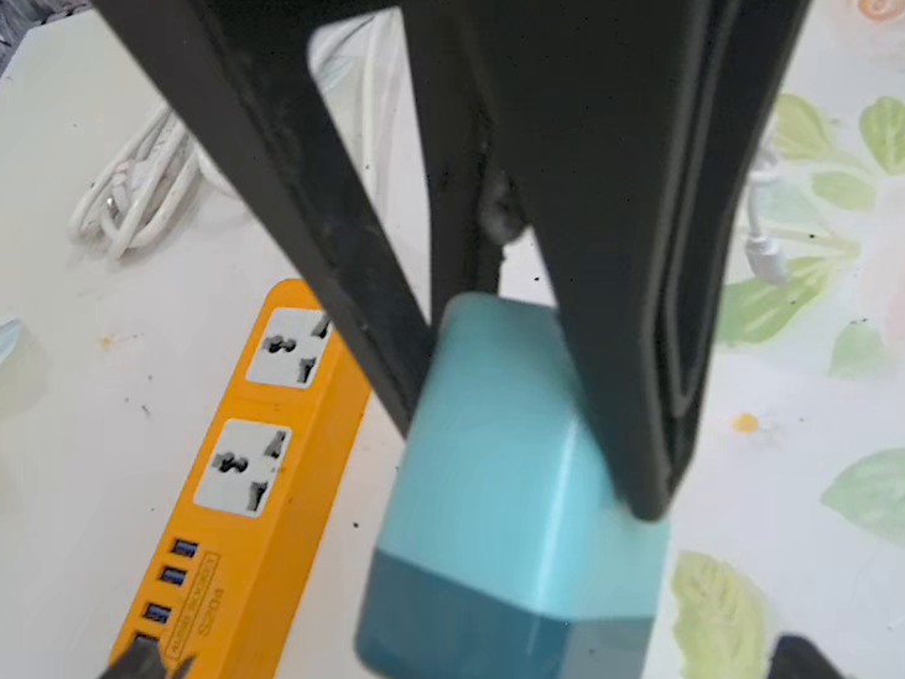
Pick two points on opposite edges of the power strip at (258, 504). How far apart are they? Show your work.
True size ~ 5.7 cm
Opposite edges: (189, 475), (323, 532)
Size in the image = sqrt((323 - 189)**2 + (532 - 475)**2) = 146 px
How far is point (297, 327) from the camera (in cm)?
35.9
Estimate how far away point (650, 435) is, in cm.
9.4
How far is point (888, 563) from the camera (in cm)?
25.6
